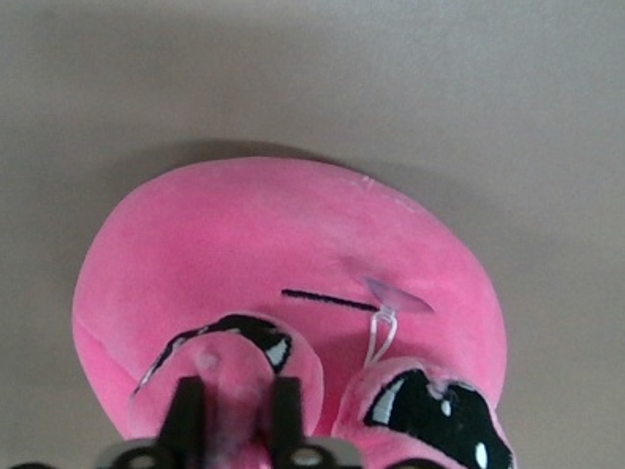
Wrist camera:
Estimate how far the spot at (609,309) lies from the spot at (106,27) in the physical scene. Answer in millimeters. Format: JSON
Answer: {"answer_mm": 297}
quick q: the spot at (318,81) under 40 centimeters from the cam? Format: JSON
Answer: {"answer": true}
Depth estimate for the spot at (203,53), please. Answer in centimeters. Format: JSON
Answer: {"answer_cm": 28.8}
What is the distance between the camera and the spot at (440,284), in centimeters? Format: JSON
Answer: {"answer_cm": 22.1}
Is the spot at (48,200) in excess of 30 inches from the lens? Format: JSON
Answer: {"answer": false}
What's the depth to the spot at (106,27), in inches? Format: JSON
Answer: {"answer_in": 11.2}
